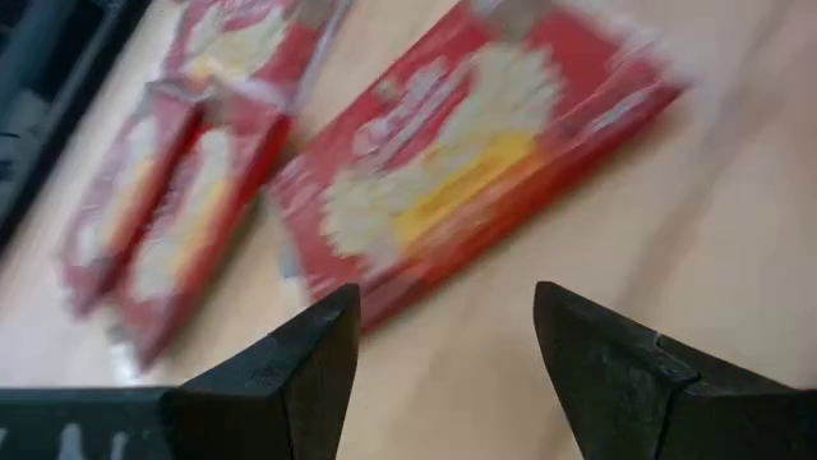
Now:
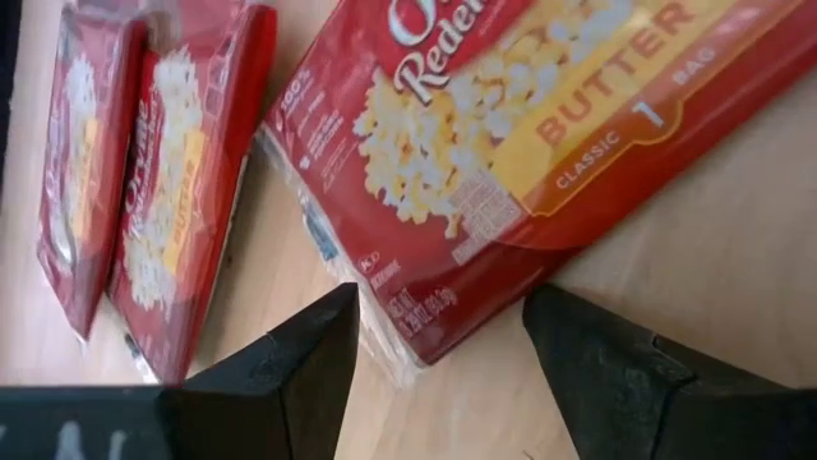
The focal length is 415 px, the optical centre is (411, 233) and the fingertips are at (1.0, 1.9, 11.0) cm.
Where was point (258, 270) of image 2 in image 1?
[241, 284]
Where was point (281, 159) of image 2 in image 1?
[271, 209]
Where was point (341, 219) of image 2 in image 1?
[303, 249]
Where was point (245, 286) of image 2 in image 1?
[223, 293]
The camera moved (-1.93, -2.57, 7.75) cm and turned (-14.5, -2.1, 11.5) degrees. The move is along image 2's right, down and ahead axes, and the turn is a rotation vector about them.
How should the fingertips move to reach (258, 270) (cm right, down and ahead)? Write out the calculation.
Match in image 1: (241, 284)
Lens distortion: small
Corrected for the turn = (241, 284) rotated by (14.5, 2.1, -11.5) degrees = (263, 210)
Parallax in y = 210 - 270 = -60 px
Pixels from centre = 210 - 233 = -23 px
Depth = (focal length × move down - pixels from centre × move ahead) / parallax = (415 × (-2.57) - (-23) × 7.75) / (-60) = (-1066.55 - (-178.25)) / (-60) = -888.3 / (-60) = 14.8 cm
Right of the camera = (x - centre x) × depth / focal length = (258 - 411) × 14.8 / 415 = -5.5 cm
Down from the camera = (y - centre y) × depth / focal length = (270 - 233) × 14.8 / 415 = 1.3 cm
Offset = (right, down, depth) - fingertips = (-5.5, 1.3, 14.8) - (1.0, 1.9, 11.0) = (-6.5, -0.6, 3.8) cm
Between the fingers? no
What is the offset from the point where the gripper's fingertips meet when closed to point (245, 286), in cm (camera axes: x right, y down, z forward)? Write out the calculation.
Match in image 1: (223, 293)
Lens distortion: small
Corrected for the turn = (223, 293) rotated by (14.5, 2.1, -11.5) degrees = (248, 222)
Parallax in y = 222 - 286 = -64 px
Pixels from centre = 222 - 233 = -11 px
Depth = (focal length × move down - pixels from centre × move ahead) / parallax = (415 × (-2.57) - (-11) × 7.75) / (-64) = (-1066.55 - (-85.25)) / (-64) = -981.3 / (-64) = 15.3 cm
Right of the camera = (x - centre x) × depth / focal length = (245 - 411) × 15.3 / 415 = -6.1 cm
Down from the camera = (y - centre y) × depth / focal length = (286 - 233) × 15.3 / 415 = 2.0 cm
Offset = (right, down, depth) - fingertips = (-6.1, 2.0, 15.3) - (1.0, 1.9, 11.0) = (-7.1, 0.1, 4.3) cm
Between the fingers? no
